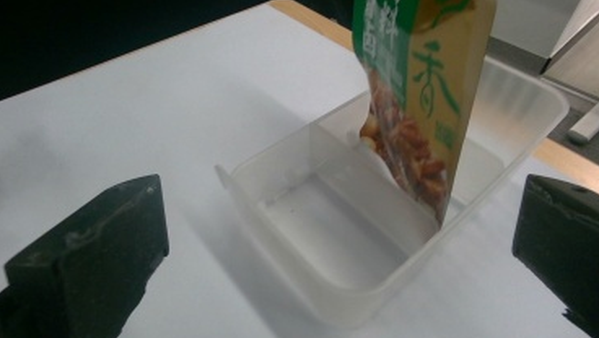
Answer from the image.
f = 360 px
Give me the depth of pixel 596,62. 151.7 centimeters or so.
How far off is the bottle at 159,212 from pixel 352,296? The camera can't see the bottle from here.
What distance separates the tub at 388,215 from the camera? Looks like 27.2 centimeters.
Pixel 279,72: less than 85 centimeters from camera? yes
